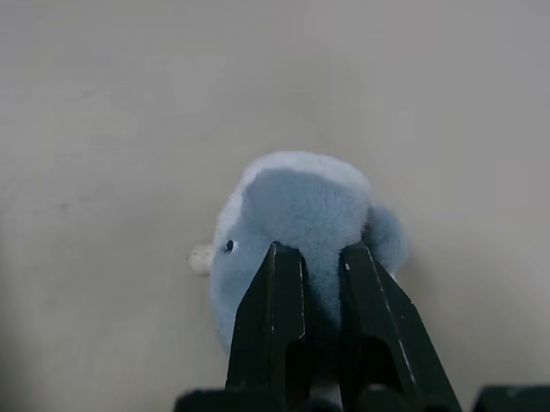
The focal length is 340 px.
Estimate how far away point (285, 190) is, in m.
0.089
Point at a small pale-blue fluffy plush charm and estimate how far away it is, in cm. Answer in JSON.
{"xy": [302, 210], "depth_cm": 8.6}
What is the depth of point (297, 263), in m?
0.075
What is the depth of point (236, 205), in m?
0.101
